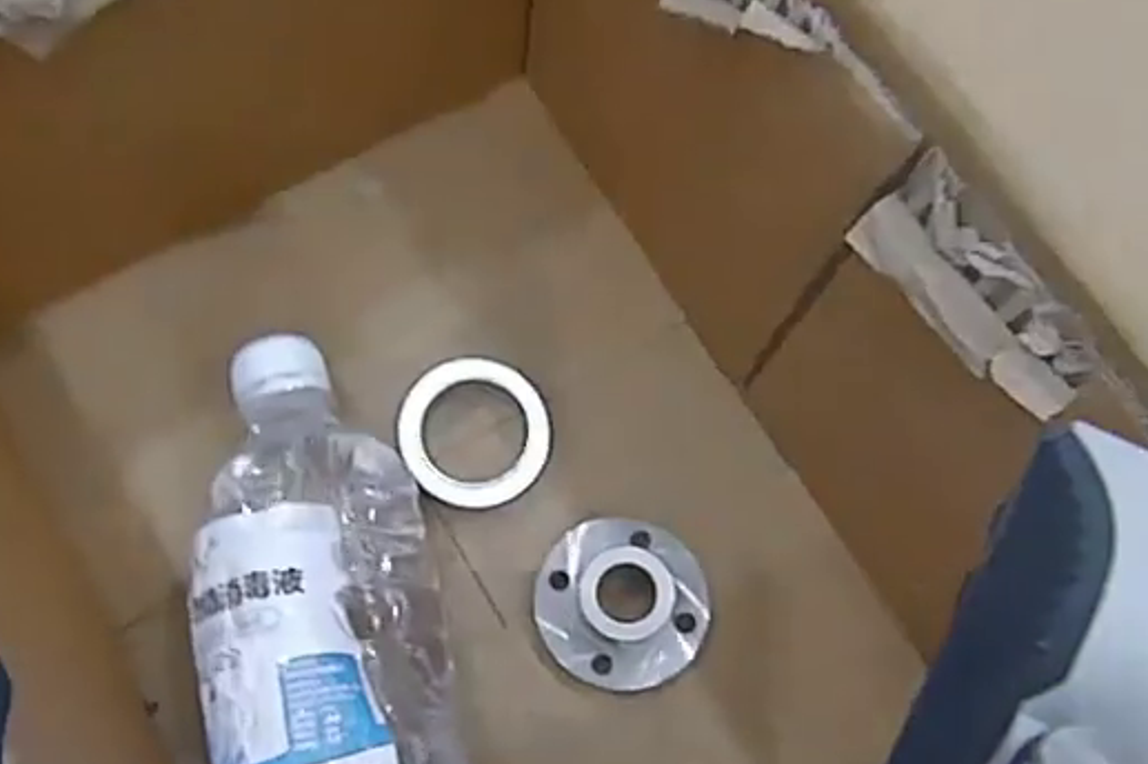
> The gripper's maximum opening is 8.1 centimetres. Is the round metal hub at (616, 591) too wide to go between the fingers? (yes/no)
No.
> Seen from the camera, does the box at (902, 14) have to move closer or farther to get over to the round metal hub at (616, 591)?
Farther.
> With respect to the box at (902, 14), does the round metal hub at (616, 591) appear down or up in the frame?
Down.
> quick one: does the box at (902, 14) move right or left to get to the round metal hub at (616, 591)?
Left.
